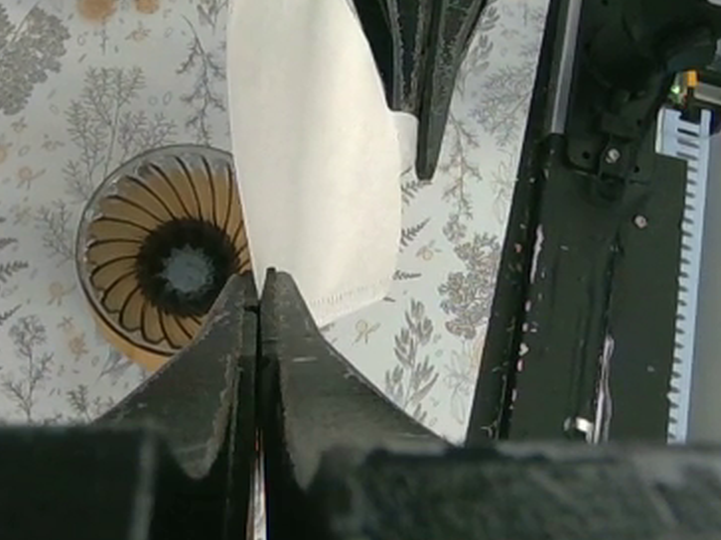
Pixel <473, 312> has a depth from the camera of 58.2 cm.
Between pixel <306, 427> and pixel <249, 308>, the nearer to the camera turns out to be pixel <306, 427>.
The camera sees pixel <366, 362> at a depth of 55.8 cm.
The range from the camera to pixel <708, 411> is 60.0 cm.
